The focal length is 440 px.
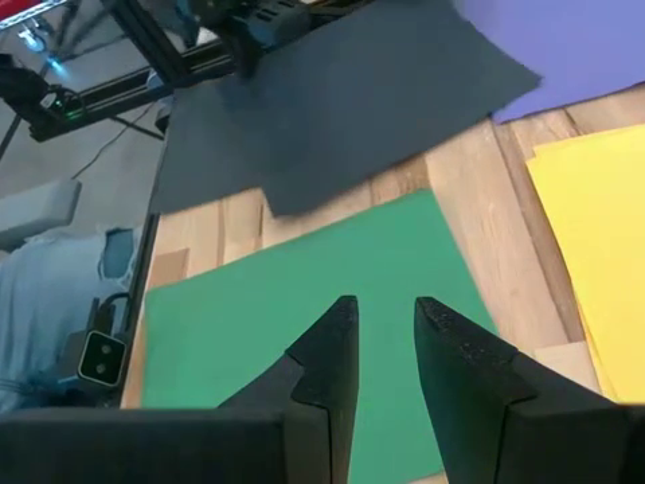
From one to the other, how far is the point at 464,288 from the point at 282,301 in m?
0.163

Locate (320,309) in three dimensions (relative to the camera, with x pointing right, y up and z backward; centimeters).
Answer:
(-0.1, -6.0, -38.7)

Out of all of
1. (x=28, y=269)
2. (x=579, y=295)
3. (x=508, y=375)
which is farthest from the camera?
(x=28, y=269)

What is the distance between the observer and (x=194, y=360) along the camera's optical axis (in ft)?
1.342

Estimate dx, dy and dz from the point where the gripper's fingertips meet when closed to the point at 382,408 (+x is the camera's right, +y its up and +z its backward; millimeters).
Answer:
(27, -105, -215)

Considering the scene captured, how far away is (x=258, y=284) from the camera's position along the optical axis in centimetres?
42.8

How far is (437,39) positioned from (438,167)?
0.201 m

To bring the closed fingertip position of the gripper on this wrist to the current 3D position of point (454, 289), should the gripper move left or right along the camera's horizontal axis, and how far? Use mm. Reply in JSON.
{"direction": "right", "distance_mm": 90}

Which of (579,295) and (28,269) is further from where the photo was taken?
(28,269)

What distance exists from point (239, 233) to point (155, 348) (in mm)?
141

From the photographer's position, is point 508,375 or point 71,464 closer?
point 71,464

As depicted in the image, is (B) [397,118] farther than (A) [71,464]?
Yes

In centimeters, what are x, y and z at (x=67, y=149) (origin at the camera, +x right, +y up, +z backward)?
(-122.4, 44.4, -218.5)

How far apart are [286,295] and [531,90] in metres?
0.318

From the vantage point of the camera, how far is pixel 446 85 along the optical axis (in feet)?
1.565

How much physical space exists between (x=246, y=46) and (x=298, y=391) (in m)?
0.477

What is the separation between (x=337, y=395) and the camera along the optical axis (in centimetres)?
6.4

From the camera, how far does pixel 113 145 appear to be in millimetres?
2050

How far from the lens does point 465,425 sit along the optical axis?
74mm

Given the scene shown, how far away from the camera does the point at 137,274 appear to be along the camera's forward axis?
499 millimetres

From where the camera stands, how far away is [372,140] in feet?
1.550

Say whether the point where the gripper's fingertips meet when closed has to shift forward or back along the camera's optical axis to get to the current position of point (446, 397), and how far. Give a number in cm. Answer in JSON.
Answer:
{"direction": "back", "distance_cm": 2.6}

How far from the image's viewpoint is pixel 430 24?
0.543 metres

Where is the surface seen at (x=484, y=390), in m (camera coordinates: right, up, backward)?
(0.025, -0.023, -0.066)

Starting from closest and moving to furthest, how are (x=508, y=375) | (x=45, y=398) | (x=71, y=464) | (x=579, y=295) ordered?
(x=71, y=464) < (x=508, y=375) < (x=579, y=295) < (x=45, y=398)

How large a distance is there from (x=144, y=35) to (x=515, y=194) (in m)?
0.534

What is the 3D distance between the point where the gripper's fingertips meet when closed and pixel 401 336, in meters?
0.249
